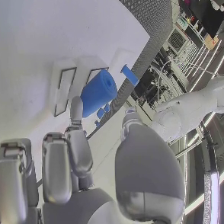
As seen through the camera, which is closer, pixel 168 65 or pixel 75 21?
pixel 75 21

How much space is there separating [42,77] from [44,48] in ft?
0.078

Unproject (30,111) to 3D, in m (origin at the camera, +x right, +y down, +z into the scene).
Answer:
(-0.087, -0.003, 0.088)

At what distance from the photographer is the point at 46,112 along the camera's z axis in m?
0.114

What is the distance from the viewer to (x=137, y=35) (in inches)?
7.66

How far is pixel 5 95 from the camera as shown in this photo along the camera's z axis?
0.176 feet

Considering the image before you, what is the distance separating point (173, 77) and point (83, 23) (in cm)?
80.8

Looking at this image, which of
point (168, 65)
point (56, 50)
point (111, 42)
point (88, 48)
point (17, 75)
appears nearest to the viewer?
point (17, 75)

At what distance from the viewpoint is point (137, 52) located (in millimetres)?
256

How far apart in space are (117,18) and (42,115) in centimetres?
13.8

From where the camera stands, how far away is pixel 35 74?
0.234ft

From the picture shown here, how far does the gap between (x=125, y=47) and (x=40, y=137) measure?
0.196 m

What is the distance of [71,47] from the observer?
0.293ft

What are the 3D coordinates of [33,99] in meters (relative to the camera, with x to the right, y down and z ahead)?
(-0.078, -0.013, 0.084)

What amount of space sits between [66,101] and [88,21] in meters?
0.077

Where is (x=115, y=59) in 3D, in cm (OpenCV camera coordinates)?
(0.8, -7.7, 18.5)

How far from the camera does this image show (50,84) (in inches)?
3.72

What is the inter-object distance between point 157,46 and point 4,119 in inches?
21.83

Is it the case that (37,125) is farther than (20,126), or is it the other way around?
(37,125)

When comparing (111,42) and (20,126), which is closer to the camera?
(20,126)

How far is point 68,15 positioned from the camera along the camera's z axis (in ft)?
0.217

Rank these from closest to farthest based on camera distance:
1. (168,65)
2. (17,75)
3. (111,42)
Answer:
(17,75), (111,42), (168,65)

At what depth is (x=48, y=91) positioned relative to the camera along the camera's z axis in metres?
0.098
